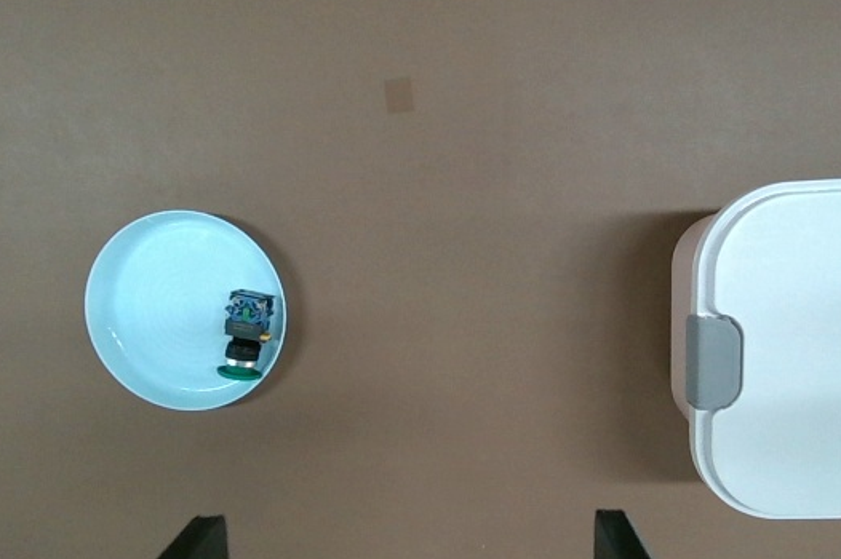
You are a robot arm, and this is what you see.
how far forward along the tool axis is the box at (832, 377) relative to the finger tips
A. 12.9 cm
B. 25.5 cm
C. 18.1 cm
B. 25.5 cm
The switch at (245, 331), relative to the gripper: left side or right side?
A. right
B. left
B. left
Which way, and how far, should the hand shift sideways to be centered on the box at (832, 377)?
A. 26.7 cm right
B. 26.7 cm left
A. 26.7 cm right
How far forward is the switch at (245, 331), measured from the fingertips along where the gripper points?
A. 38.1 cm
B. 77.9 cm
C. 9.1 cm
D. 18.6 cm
A. 38.1 cm
